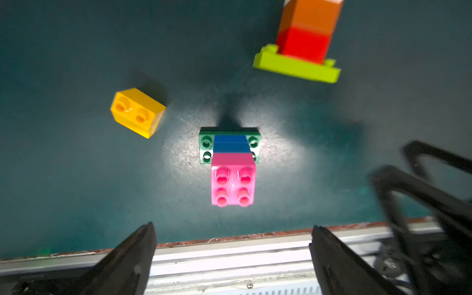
### Sweeping the yellow brick at pixel x=136, y=111 closer to the orange brick at pixel x=313, y=15: fingers go on which side of the yellow brick at pixel x=136, y=111, left or right, in the camera view?
left

### To slide the pink brick at pixel x=233, y=167 horizontally in the image until it touches the yellow brick at pixel x=136, y=111, which way does the pink brick at pixel x=233, y=167 move, right or left?
left

### Splitting the picture with one vertical line so the green brick at pixel x=205, y=135 and the orange brick at pixel x=313, y=15 land on different sides, which side gets the green brick at pixel x=205, y=135: right or left?
left

